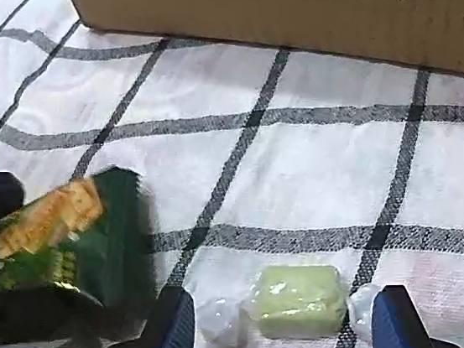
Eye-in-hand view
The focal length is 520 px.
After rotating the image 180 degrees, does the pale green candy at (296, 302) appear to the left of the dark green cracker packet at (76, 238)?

yes

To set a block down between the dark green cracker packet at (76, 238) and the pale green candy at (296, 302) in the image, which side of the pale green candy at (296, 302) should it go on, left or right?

left

